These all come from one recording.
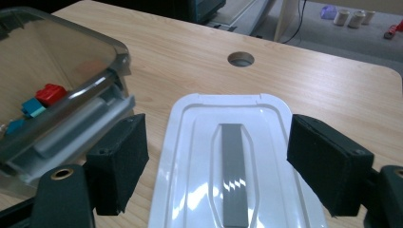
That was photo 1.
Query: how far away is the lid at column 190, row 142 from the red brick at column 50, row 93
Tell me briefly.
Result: That's roughly 22.8 cm.
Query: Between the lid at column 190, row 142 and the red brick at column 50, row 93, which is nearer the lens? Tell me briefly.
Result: the lid
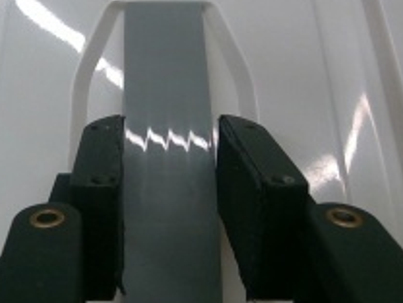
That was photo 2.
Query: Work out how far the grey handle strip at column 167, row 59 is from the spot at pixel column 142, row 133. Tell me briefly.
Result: They're about 2.9 cm apart.
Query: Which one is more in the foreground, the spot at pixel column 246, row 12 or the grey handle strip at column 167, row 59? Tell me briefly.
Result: The grey handle strip at column 167, row 59, it seems.
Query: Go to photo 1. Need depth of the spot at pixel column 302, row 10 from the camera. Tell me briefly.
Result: The depth is 186.9 cm.
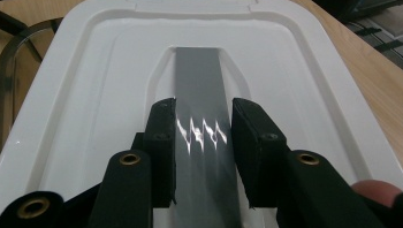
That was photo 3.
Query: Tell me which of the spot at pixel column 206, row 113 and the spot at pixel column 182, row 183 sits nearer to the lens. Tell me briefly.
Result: The spot at pixel column 182, row 183 sits closer.
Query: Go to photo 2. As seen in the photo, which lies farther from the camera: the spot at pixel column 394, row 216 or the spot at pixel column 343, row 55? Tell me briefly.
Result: the spot at pixel column 343, row 55
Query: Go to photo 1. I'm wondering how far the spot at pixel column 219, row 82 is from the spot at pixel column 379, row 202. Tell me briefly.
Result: It comes to 29.7 cm.
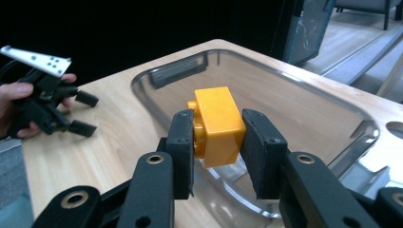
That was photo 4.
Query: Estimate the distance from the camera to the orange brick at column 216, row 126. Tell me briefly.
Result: 9.8 cm or so.
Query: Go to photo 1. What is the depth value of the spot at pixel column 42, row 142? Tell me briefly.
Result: Around 14.2 cm.
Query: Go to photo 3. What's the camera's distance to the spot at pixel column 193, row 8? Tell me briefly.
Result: That's 18.4 cm.
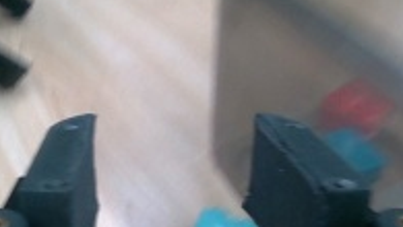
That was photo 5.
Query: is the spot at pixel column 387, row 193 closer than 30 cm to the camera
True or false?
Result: True.
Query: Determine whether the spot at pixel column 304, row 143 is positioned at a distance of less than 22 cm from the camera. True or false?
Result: True.
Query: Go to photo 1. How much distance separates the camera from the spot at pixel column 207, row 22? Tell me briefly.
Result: 184.0 cm.
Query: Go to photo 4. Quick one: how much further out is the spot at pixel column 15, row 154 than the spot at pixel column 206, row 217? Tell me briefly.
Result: About 93.6 cm further away.
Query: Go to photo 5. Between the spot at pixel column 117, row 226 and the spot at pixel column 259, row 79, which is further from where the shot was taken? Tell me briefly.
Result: Looks like the spot at pixel column 117, row 226.
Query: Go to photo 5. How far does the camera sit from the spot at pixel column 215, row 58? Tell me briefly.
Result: Maybe 21.4 cm.
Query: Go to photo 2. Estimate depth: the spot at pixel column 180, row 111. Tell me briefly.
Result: I'd estimate 11.7 cm.
